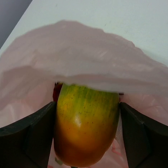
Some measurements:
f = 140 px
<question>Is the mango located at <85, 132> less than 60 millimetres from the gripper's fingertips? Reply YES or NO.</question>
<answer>YES</answer>
